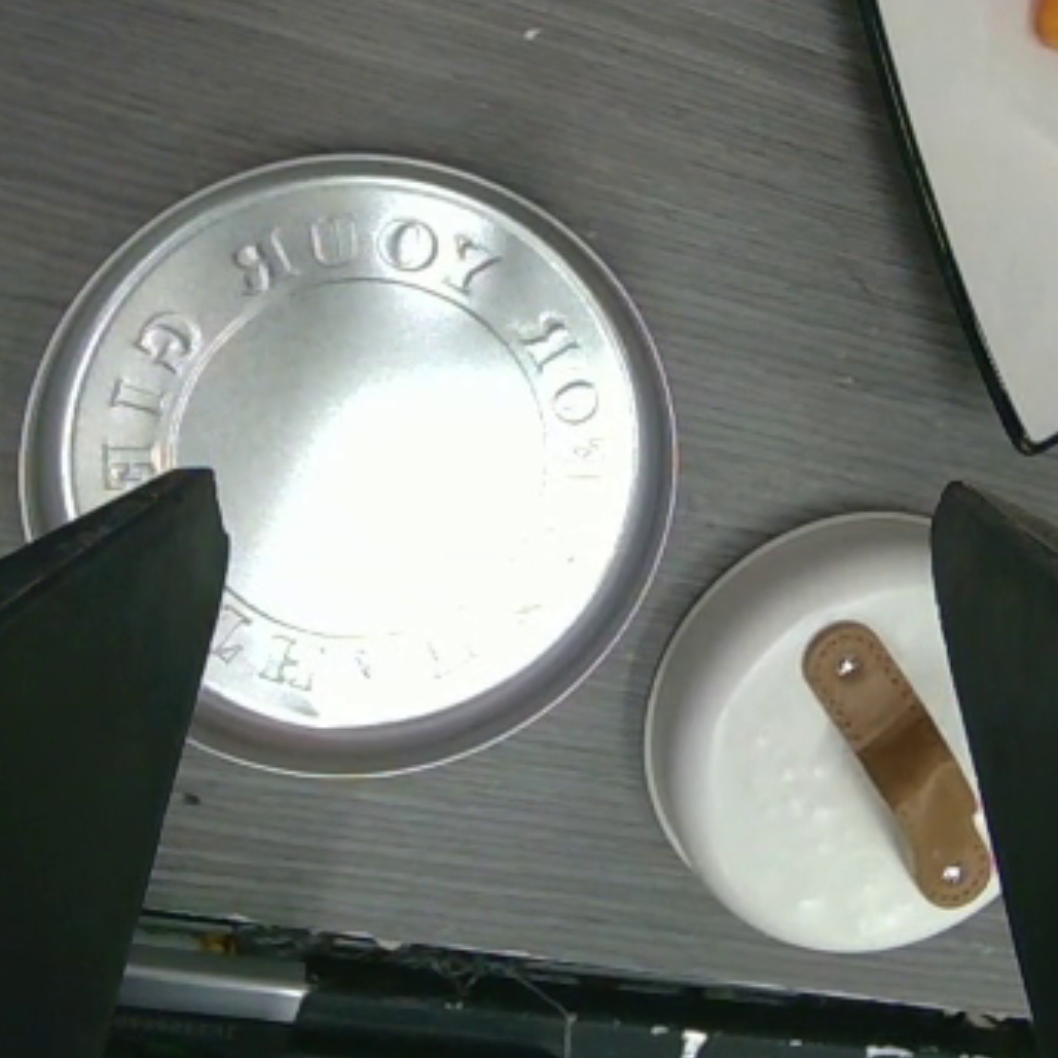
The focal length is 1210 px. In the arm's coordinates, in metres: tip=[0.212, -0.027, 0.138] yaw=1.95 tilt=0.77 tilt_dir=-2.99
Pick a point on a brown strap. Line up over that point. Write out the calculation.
Brown strap: at (855, 680)
Going straight down, the gripper lands at: (457, 362)
Error right in the picture: about 0.087 m
Error up in the picture: about -0.070 m
Picture right, in the arm's axes = (cos(yaw), sin(yaw)) = (cos(1.95), sin(1.95)) = (-0.370, 0.929)
Picture up, in the arm's axes = (-sin(yaw), cos(yaw)) = (-0.929, -0.370)
Move = error right * picture right + error up * picture up = 0.087 * (-0.370, 0.929) + (-0.070) * (-0.929, -0.370) = (0.033, 0.107) m
New position = tip + move = (0.212, -0.027) + (0.033, 0.107) = (0.245, 0.080) m
Length of the move = sqrt(0.033^2 + 0.107^2) = 0.112 m
Lined up before the move (within 0.02 m)? 0.112 >= 0.02, so no
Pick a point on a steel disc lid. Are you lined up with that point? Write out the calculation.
Steel disc lid: at (417, 387)
Going straight down, the gripper lands at: (457, 362)
Error right in the picture: about -0.009 m
Error up in the picture: about -0.005 m
Picture right, in the arm's axes = (cos(yaw), sin(yaw)) = (cos(1.95), sin(1.95)) = (-0.370, 0.929)
Picture up, in the arm's axes = (-sin(yaw), cos(yaw)) = (-0.929, -0.370)
Move = error right * picture right + error up * picture up = -0.009 * (-0.370, 0.929) + (-0.005) * (-0.929, -0.370) = (0.008, -0.007) m
New position = tip + move = (0.212, -0.027) + (0.008, -0.007) = (0.220, -0.034) m
Length of the move = sqrt(0.008^2 + (-0.007)^2) = 0.011 m
Lined up (within 0.02 m)? 0.011 < 0.02, so yes
